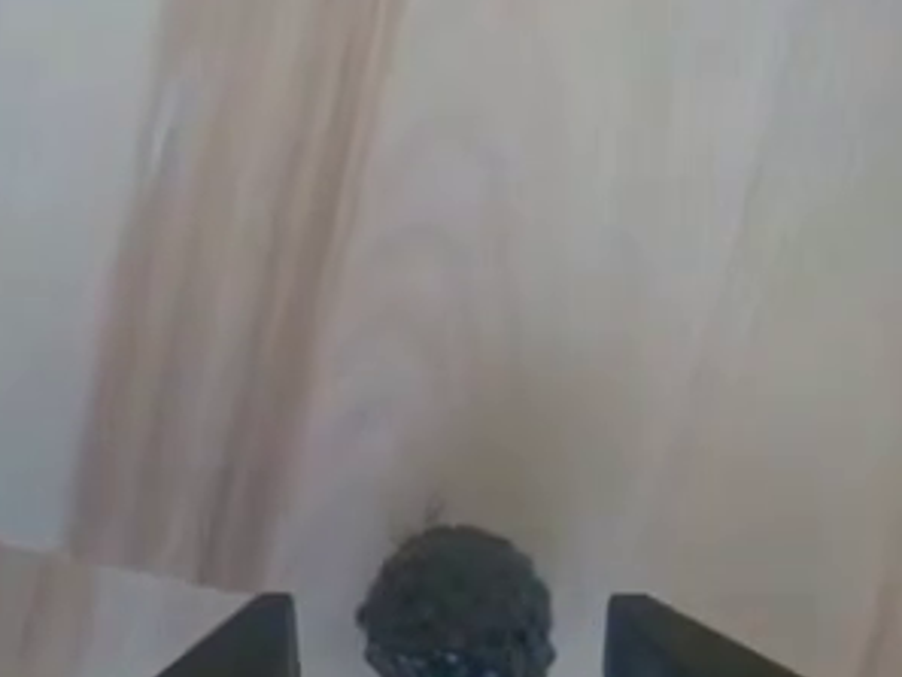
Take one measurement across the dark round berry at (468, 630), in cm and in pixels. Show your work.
Actual size ≈ 2.4 cm
Edges: (373, 579), (547, 673)
Size in the image = sqrt((547 - 373)^2 + (673 - 579)^2) = 198 px
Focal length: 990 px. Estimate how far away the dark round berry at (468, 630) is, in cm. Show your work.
Distance = focal length * actual size / size in the image = 990 * 2.4 / 198 = 12.0 cm
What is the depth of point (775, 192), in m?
0.117
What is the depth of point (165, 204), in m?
0.115
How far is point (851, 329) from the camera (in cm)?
12.1
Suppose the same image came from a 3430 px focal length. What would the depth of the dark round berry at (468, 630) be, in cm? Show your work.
Distance = focal length * actual size / size in the image = 3430 * 2.4 / 198 = 41.6 cm
